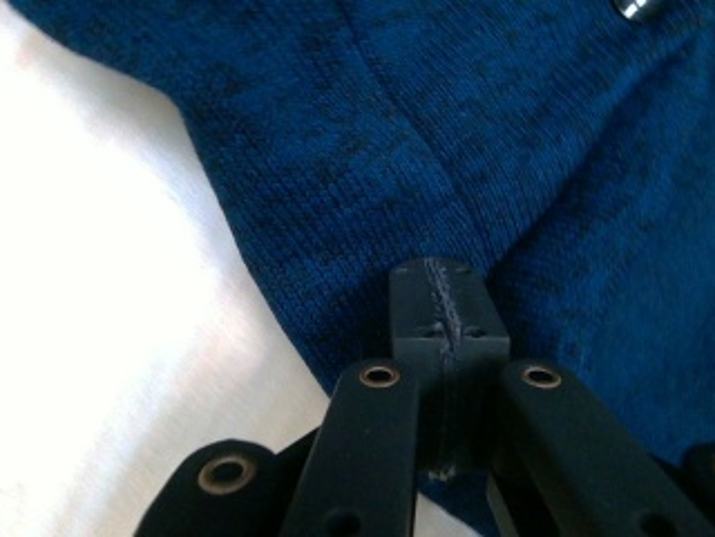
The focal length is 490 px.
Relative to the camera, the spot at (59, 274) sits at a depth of 11 centimetres.
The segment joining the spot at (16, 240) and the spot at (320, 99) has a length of 7 centimetres.
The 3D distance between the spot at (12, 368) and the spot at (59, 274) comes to 2 centimetres.
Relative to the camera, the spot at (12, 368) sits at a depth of 11 centimetres.
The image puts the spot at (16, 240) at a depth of 11 centimetres.
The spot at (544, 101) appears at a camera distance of 10 centimetres.
